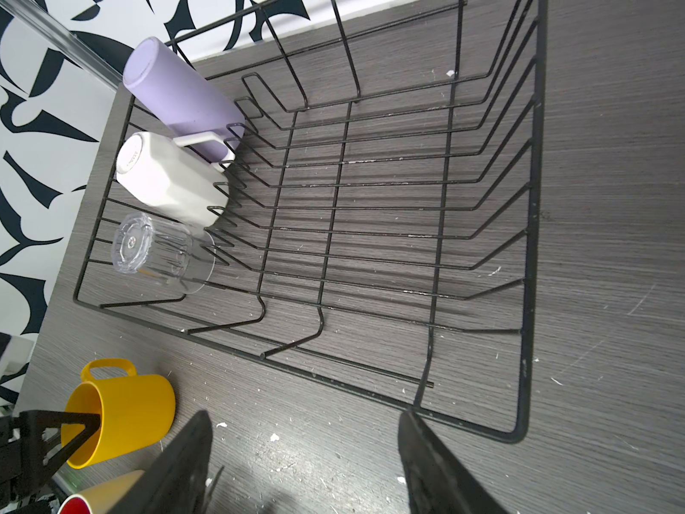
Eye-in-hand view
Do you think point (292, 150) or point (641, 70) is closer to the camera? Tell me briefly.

In the depth comparison of point (292, 150) and point (641, 70), the closer one is point (641, 70).

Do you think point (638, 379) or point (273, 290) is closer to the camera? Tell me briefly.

In the depth comparison of point (638, 379) and point (273, 290), the closer one is point (638, 379).

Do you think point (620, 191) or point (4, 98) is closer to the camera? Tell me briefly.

In the depth comparison of point (620, 191) and point (4, 98), the closer one is point (620, 191).

